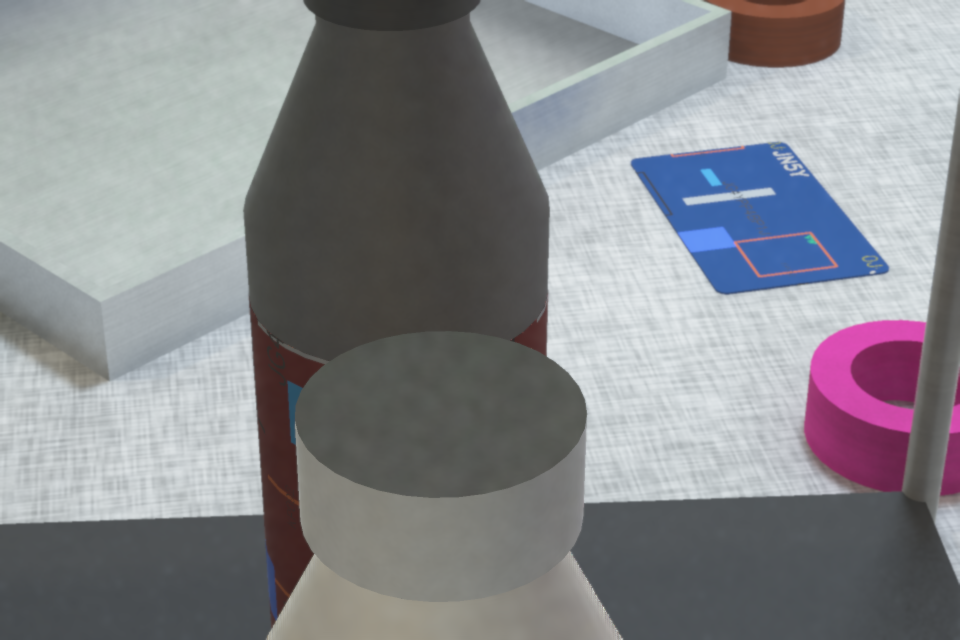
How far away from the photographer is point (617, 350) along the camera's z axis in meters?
0.553

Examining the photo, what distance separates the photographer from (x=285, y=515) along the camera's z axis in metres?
0.371

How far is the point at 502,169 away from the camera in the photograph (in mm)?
339

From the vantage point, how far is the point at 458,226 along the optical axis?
334 mm

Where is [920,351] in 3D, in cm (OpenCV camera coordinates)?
(11.5, 0.8, 52.4)

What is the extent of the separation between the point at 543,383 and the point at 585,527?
266mm

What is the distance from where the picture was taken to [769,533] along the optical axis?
0.470 m

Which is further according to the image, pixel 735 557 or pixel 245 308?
pixel 245 308

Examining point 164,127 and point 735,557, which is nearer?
point 735,557

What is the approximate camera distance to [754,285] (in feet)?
1.907

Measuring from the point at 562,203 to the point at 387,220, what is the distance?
29.7 centimetres

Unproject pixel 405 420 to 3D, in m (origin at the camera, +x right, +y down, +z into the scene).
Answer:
(-0.008, 0.010, 0.205)

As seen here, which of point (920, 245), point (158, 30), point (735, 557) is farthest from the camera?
point (158, 30)

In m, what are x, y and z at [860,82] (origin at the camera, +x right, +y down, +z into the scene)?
(0.132, -0.083, 0.699)

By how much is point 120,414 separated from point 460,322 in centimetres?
20.9

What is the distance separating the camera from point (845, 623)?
1.455 ft

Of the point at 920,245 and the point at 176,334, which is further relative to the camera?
the point at 920,245

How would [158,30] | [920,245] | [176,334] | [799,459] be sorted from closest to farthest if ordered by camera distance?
[799,459], [176,334], [920,245], [158,30]

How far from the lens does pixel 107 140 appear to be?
25.72 inches

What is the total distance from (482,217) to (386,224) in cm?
1.7

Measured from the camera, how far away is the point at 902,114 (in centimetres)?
67.8

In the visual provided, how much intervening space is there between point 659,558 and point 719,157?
0.716ft

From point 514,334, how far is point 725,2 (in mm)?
386
